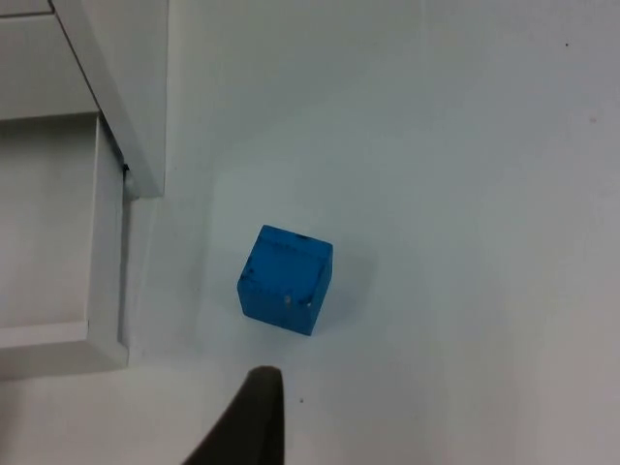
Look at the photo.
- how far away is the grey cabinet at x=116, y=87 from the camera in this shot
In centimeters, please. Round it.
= 37
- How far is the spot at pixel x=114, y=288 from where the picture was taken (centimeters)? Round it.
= 40
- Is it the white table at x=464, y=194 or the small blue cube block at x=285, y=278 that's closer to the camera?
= small blue cube block
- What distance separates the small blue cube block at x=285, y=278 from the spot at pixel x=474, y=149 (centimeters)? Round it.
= 22
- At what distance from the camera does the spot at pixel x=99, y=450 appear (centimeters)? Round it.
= 37
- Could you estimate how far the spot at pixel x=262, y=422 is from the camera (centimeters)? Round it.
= 9
